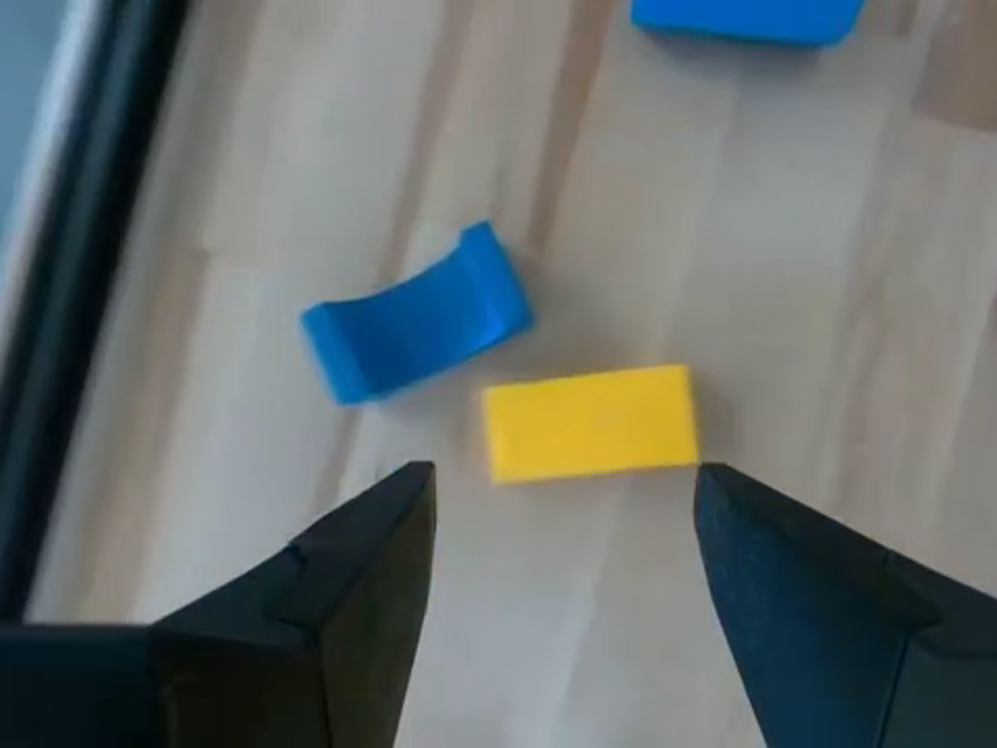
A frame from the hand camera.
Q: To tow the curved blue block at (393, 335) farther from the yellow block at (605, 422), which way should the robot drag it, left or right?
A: left
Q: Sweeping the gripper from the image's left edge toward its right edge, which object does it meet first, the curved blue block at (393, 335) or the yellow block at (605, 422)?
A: the curved blue block
